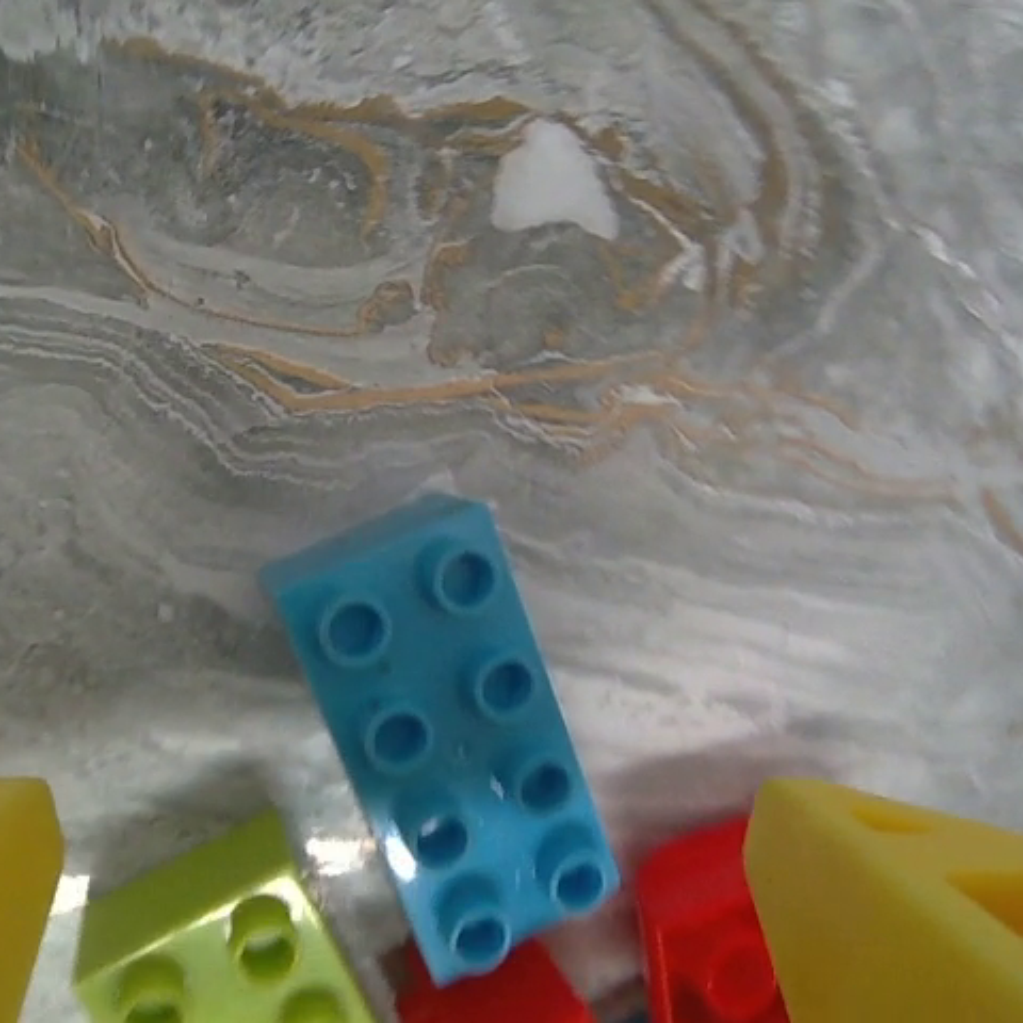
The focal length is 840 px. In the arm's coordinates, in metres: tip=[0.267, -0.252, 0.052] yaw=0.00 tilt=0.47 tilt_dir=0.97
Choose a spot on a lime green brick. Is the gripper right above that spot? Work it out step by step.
Lime green brick: at (216, 938)
Going straight down, the gripper lands at: (361, 767)
Offset right in the image ≈ -0.019 m
Offset up in the image ≈ -0.022 m
Image right, in the arm's axes = (cos(yaw), sin(yaw)) = (cos(0.00), sin(0.00)) = (1.000, 0.000)
Image up, in the arm's axes = (-sin(yaw), cos(yaw)) = (0.000, 1.000)
Move = offset right × image right + offset up × image up = -0.019 × (1.000, 0.000) + (-0.022) × (0.000, 1.000) = (-0.019, -0.022) m
Target = tip + move = (0.267, -0.252) + (-0.019, -0.022) = (0.248, -0.274) m
Distance to move = √((-0.019)² + (-0.022)²) = 0.029 m
Lined up (within 0.02 m)? 0.029 ≥ 0.02, so no
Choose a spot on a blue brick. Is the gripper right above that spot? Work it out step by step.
Blue brick: at (406, 616)
Going straight down, the gripper lands at: (361, 767)
Offset right in the image ≈ 0.007 m
Offset up in the image ≈ 0.020 m
Image right, in the arm's axes = (cos(yaw), sin(yaw)) = (cos(0.00), sin(0.00)) = (1.000, 0.000)
Image up, in the arm's axes = (-sin(yaw), cos(yaw)) = (0.000, 1.000)
Move = offset right × image right + offset up × image up = 0.007 × (1.000, 0.000) + 0.020 × (0.000, 1.000) = (0.007, 0.020) m
Target = tip + move = (0.267, -0.252) + (0.007, 0.020) = (0.274, -0.232) m
Distance to move = √(0.007² + 0.020²) = 0.021 m
Lined up (within 0.02 m)? 0.021 ≥ 0.02, so no
